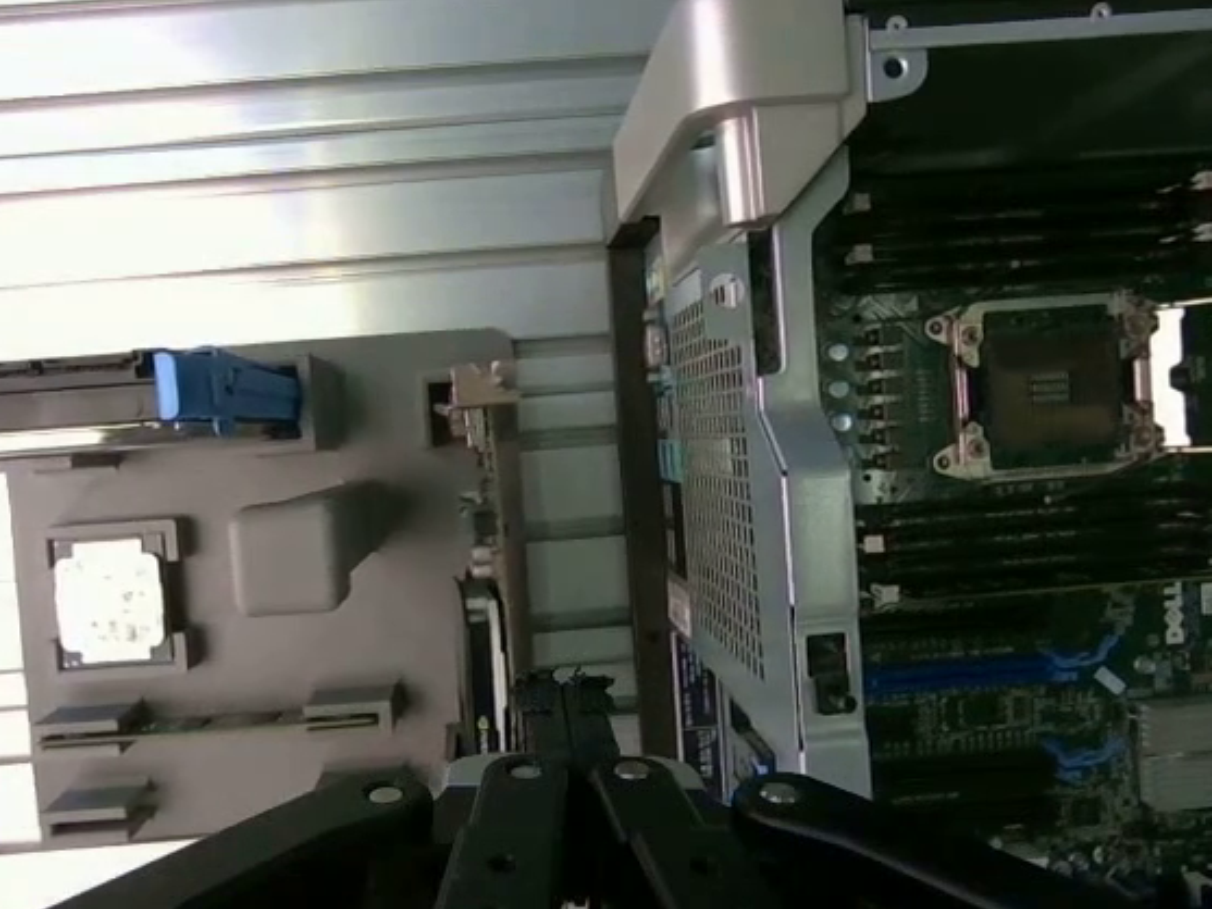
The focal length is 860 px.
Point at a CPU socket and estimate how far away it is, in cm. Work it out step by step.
Position in the image: (1049, 372)
Opposite edges: (953, 393), (1151, 380)
Size in pixels = sqrt((1151 - 953)**2 + (393 - 380)**2) = 198 px
True size ~ 8.2 cm
Distance = focal length * true size / size in pixels = 860 * 8.2 / 198 = 35.6 cm
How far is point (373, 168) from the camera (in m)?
0.368
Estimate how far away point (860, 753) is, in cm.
20.5
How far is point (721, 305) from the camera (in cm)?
21.8
